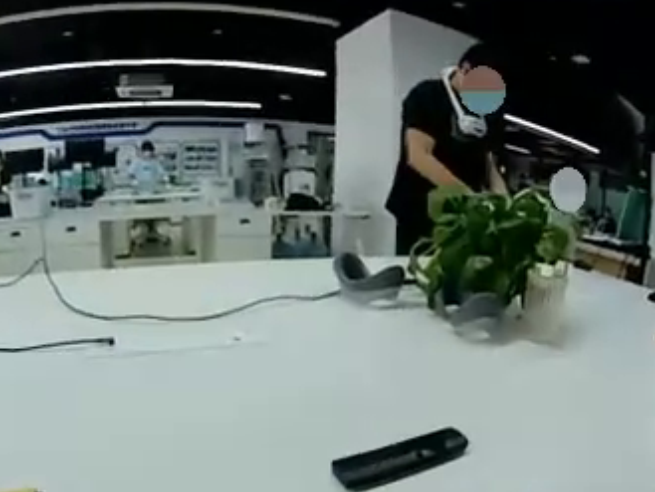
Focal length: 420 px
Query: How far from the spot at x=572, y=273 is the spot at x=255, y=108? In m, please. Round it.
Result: It comes to 4.89 m.
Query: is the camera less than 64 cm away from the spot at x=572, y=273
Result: No.
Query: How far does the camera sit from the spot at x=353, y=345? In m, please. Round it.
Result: It's 0.66 m away.
